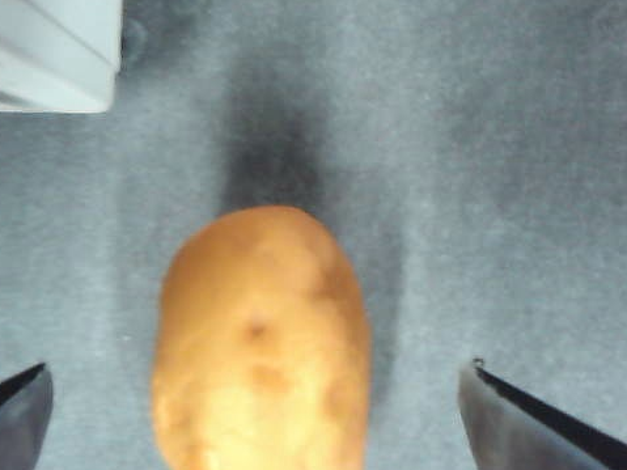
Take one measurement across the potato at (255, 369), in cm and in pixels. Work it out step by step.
Real span ~ 6.0 cm
Endpoints: (154, 366), (370, 374)
Span in pixels = sqrt((370 - 154)**2 + (374 - 366)**2) = 216 px
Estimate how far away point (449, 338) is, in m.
0.20
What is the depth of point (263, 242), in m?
0.16
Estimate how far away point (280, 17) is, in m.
0.20
